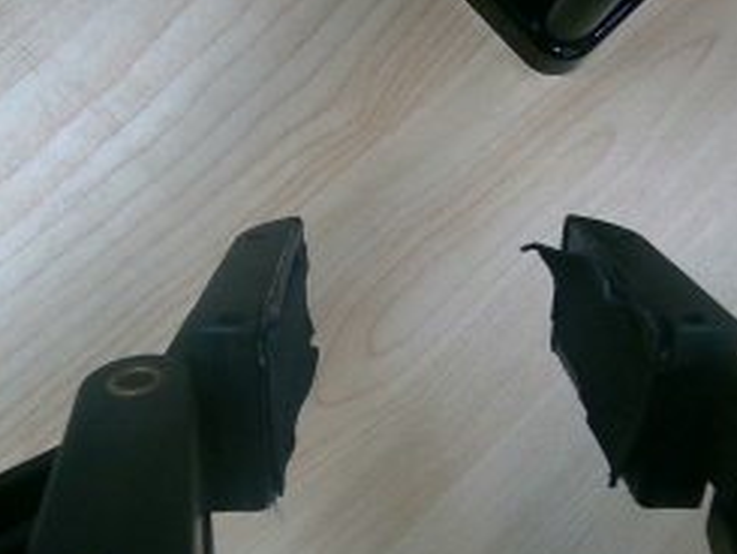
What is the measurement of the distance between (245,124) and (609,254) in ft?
0.436

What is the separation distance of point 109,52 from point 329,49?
0.065 metres

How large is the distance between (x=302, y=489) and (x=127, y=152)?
11.3 centimetres

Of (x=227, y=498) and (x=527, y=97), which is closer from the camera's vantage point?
(x=227, y=498)

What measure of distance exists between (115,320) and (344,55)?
0.345 ft

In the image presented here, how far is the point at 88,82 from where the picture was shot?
0.640 feet

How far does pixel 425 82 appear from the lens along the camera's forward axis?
0.202m

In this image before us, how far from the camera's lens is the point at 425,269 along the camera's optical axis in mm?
199

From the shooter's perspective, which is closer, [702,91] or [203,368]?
[203,368]

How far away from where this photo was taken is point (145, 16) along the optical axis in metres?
0.197

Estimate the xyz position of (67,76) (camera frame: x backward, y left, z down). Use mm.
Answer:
(-195, 89, -59)

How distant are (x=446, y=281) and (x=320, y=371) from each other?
0.047m

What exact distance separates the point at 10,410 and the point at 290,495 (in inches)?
3.32

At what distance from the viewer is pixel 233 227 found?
0.643 ft

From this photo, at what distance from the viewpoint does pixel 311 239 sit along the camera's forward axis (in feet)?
0.647

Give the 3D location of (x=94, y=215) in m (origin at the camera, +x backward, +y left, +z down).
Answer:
(-0.193, 0.080, -0.018)

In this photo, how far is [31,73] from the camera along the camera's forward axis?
7.65 inches

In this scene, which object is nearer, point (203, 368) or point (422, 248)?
point (203, 368)

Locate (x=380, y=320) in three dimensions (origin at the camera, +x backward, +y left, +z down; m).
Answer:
(-0.197, -0.004, 0.013)

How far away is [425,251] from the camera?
19.9 cm

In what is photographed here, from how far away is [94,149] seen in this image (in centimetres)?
19.4
